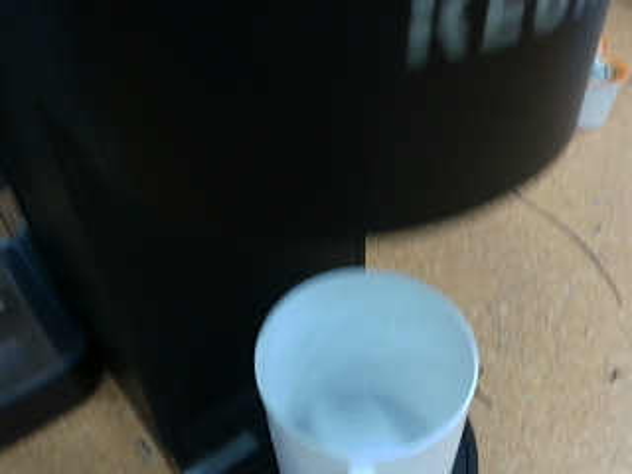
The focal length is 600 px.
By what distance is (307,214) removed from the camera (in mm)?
106

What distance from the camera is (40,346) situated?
11.50 inches

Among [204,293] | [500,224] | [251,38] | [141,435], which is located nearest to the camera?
[251,38]

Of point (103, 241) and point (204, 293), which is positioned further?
point (204, 293)

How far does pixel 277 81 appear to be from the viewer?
9.1 centimetres

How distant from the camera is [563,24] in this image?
9.8cm

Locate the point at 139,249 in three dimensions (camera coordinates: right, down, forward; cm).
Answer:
(-6.3, 0.5, 20.4)

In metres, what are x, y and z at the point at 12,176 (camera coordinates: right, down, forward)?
(-0.128, -0.024, 0.249)

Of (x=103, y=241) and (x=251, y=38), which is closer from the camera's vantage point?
(x=251, y=38)

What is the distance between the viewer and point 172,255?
0.704ft

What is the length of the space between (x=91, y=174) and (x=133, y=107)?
0.264 feet

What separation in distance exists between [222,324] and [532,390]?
0.17 metres

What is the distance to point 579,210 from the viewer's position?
1.379ft

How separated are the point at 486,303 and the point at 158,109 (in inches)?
11.60

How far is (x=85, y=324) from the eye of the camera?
30.0cm

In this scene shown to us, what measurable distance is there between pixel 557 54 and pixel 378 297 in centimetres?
13.9

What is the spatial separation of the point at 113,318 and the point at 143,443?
0.350ft

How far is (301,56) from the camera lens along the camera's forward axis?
3.48 inches

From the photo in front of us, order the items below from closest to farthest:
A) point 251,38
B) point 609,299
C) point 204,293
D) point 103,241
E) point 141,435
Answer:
point 251,38
point 103,241
point 204,293
point 141,435
point 609,299

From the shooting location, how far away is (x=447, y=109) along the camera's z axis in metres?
0.10

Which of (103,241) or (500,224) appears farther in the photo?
(500,224)

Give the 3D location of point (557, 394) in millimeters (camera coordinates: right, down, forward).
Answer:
(120, 81, 315)

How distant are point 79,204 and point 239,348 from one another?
4.34 inches
